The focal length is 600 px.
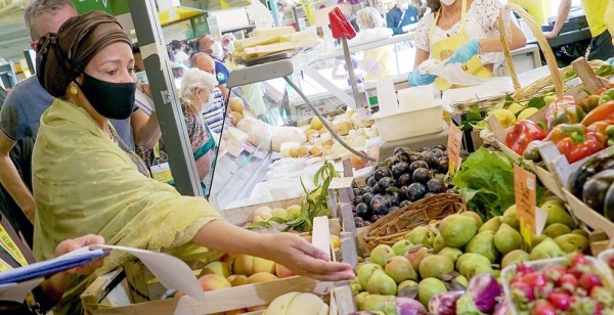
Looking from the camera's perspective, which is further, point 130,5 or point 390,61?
point 390,61

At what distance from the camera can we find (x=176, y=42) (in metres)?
4.27

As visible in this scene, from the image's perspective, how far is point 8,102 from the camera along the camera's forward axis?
3.47 metres

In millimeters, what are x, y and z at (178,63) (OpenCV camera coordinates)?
(-895, -653, 4152)

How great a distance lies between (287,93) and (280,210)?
2.80 meters

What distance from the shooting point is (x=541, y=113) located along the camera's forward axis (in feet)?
8.13

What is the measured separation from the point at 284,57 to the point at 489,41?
179cm

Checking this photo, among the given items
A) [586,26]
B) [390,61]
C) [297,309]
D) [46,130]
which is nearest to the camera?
[297,309]

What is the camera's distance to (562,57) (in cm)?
871

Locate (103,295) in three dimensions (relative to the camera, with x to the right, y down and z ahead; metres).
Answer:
(-0.59, 0.40, 1.73)

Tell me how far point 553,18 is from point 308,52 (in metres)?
6.62

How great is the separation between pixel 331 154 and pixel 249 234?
109 inches

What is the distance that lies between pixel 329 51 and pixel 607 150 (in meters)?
4.70

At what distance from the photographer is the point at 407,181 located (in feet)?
9.20

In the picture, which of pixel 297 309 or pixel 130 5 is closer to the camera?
pixel 297 309

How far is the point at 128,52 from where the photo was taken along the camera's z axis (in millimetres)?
2230

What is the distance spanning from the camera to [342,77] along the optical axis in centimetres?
639

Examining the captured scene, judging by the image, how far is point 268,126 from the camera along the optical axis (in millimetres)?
4574

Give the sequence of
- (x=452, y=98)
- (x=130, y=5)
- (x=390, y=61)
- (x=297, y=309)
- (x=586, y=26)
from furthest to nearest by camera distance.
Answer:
1. (x=586, y=26)
2. (x=390, y=61)
3. (x=452, y=98)
4. (x=130, y=5)
5. (x=297, y=309)

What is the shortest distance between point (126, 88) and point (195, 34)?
243 cm

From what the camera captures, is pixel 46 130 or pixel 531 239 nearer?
pixel 531 239

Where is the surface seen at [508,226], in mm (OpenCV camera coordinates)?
(587, 202, 1740)

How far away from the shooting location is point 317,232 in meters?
1.84
